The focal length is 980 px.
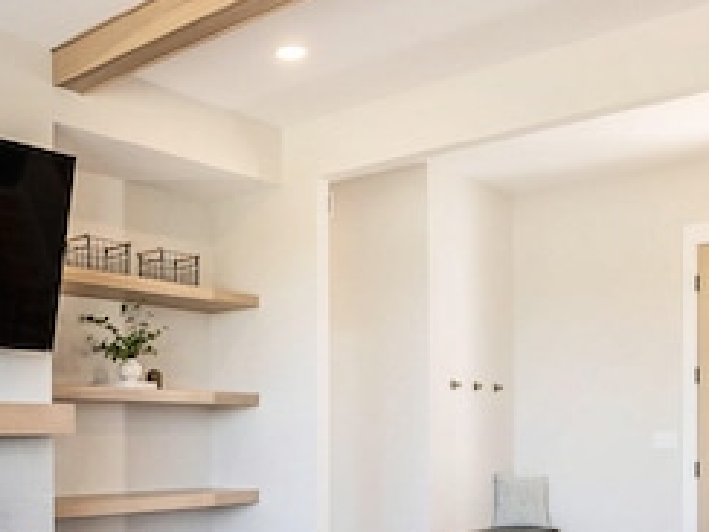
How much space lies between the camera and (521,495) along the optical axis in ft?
24.5

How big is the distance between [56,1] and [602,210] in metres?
4.69

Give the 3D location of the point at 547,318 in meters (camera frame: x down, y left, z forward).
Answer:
(0.43, -1.43, 7.79)

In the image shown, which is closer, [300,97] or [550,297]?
[300,97]

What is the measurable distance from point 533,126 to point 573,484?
3.45 m

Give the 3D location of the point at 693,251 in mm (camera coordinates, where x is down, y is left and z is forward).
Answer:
(-58, -2275, 7252)

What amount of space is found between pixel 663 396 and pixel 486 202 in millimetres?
1889

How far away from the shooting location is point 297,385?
5793mm

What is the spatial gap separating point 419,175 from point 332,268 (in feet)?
2.98

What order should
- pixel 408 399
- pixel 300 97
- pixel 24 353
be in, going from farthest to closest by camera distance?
pixel 408 399 > pixel 300 97 > pixel 24 353

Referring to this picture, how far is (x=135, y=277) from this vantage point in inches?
214

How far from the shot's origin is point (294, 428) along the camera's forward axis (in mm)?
5754

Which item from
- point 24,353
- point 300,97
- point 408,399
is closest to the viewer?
point 24,353

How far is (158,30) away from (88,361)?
2.04 metres

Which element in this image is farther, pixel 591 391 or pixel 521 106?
pixel 591 391

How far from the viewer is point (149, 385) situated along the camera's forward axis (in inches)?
211

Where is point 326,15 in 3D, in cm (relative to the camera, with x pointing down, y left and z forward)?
(-107, 14, 448)

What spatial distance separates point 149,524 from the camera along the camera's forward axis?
18.4 feet

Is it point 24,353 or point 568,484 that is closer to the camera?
point 24,353

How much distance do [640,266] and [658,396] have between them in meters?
0.94

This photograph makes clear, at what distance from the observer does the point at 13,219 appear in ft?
13.7

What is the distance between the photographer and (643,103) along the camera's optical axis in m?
4.75

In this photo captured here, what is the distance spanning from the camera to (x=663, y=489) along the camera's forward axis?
7.15m
